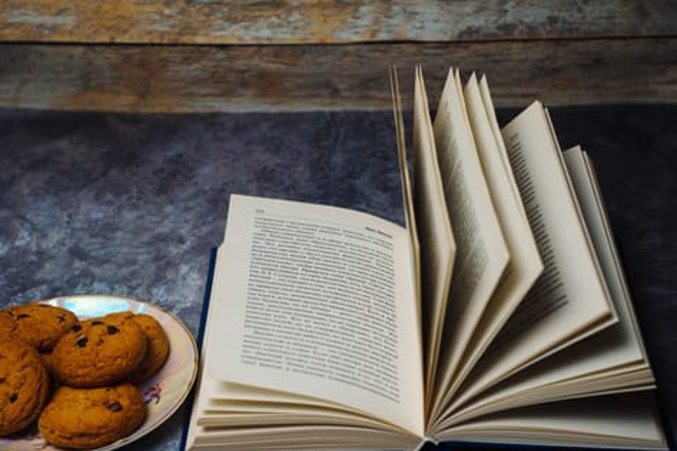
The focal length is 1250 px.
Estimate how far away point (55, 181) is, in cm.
96.3
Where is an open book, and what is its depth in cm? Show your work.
Location: (431, 305)
Edges: (203, 357), (620, 267)
Apparent span = sqrt((620 - 203)**2 + (357 - 267)**2) = 427 px
Actual span ~ 23.8 cm
Depth = focal length * actual span / apparent span = 1250 * 23.8 / 427 = 69.7 cm
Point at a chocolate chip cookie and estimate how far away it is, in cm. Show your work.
Location: (92, 415)
Edges: (37, 425), (145, 407)
Apparent span = sqrt((145 - 37)**2 + (425 - 407)**2) = 109 px
Actual span ~ 6.0 cm
Depth = focal length * actual span / apparent span = 1250 * 6.0 / 109 = 68.8 cm
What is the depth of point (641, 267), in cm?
86.4
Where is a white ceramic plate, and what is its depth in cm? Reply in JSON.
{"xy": [151, 390], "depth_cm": 73.2}
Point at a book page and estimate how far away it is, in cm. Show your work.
Location: (465, 228)
Edges: (437, 405), (451, 70)
Apparent span = sqrt((451 - 437)**2 + (405 - 70)**2) = 335 px
Actual span ~ 18.3 cm
Depth = focal length * actual span / apparent span = 1250 * 18.3 / 335 = 68.3 cm
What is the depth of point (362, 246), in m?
0.783
